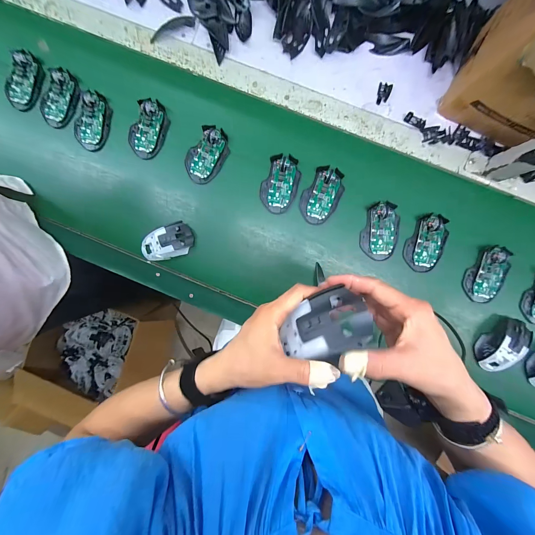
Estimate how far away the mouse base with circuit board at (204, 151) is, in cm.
51.5
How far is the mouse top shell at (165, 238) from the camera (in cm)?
52.7
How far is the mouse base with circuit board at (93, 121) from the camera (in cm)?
52.9
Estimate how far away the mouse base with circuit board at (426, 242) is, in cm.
49.7
